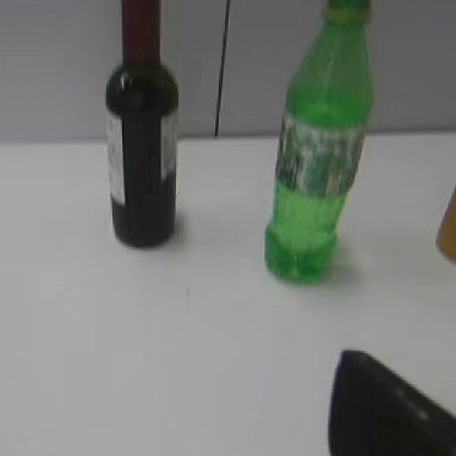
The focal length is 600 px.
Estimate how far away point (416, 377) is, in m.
0.433
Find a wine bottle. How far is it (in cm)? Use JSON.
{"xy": [141, 93], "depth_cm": 45.6}
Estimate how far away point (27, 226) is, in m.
0.552
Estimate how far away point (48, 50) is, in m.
0.608
